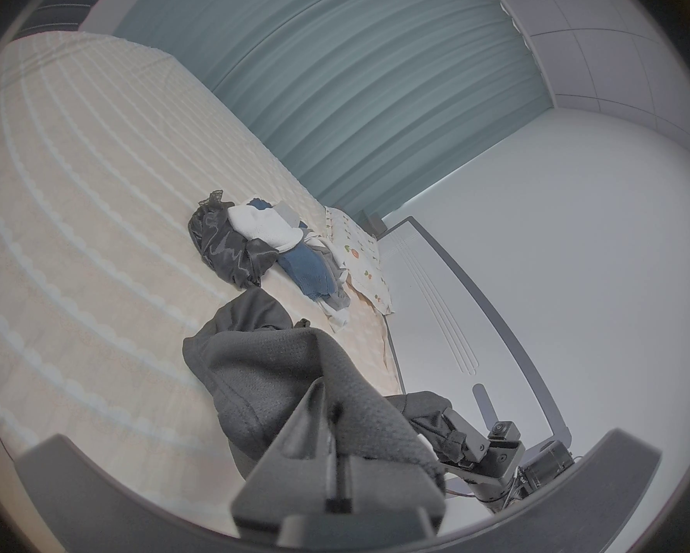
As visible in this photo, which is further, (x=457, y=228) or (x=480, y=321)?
(x=457, y=228)

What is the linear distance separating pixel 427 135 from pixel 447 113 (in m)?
0.26

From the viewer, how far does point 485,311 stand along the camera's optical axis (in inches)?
25.94

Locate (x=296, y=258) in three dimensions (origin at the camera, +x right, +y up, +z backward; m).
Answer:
(-0.116, 0.043, -0.474)

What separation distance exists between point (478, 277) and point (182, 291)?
3.202 feet

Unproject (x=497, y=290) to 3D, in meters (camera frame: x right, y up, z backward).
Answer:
(0.602, -0.054, -0.682)

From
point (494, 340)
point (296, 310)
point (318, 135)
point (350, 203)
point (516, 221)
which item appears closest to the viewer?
point (296, 310)

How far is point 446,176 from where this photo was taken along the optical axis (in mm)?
1530

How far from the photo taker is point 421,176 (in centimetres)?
154.1

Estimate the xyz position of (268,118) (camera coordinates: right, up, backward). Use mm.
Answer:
(-549, 1162, -1184)

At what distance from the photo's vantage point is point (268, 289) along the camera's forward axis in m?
0.43

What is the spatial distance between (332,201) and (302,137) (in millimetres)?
561

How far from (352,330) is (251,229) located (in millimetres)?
453

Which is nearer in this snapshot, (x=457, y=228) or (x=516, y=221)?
(x=516, y=221)

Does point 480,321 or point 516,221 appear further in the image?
point 516,221

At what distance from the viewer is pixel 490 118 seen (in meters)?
1.21

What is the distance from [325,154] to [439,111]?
974 mm

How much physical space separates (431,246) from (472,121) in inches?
50.05

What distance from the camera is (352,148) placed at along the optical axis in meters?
1.38

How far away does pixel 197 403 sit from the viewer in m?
0.19

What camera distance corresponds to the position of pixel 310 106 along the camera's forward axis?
116.3 centimetres

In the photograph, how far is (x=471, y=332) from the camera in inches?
25.54

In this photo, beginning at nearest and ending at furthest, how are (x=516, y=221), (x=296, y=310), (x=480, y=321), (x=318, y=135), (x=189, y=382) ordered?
(x=189, y=382)
(x=296, y=310)
(x=480, y=321)
(x=516, y=221)
(x=318, y=135)
